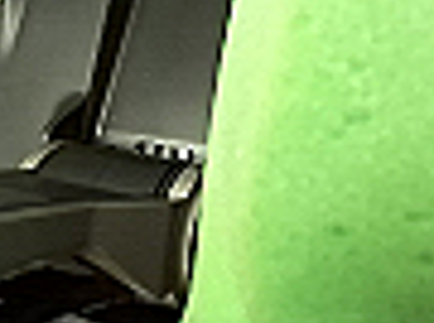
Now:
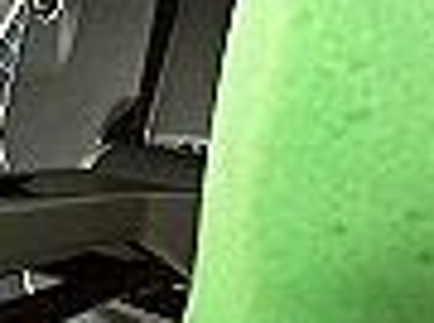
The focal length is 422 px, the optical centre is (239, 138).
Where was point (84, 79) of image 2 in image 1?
[29, 71]
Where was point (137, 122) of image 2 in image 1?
[88, 120]
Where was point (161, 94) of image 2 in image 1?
[113, 90]
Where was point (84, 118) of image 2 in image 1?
[28, 113]
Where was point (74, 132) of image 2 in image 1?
[17, 128]
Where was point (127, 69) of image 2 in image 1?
[78, 63]
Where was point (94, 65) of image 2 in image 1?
[40, 56]
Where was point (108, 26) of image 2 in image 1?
[57, 14]
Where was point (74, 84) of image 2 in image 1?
[18, 76]
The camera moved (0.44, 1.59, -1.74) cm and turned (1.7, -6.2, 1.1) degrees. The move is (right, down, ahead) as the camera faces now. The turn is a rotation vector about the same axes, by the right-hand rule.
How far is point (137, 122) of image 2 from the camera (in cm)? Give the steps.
Match in image 1: (88, 120)
Lens distortion: small
Without the rotation = (88, 120) rotated by (-1.7, 6.2, -1.1) degrees = (138, 135)
Parallax in y = 135 - 122 = 13 px
Pixels from centre = 135 - 138 = -3 px
Depth = (focal length · move down - pixels from centre · move ahead) / parallax = (422 · 1.59 - (-3) · (-1.74)) / 13 = (670.98 - 5.22) / 13 = 665.76 / 13 = 51.2 cm
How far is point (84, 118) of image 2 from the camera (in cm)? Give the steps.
Match in image 1: (28, 113)
Lens distortion: small
Without the rotation = (28, 113) rotated by (-1.7, 6.2, -1.1) degrees = (82, 130)
Parallax in y = 130 - 118 = 12 px
Pixels from centre = 130 - 138 = -8 px
Depth = (focal length · move down - pixels from centre · move ahead) / parallax = (422 · 1.59 - (-8) · (-1.74)) / 12 = (670.98 - 13.92) / 12 = 657.06 / 12 = 54.8 cm
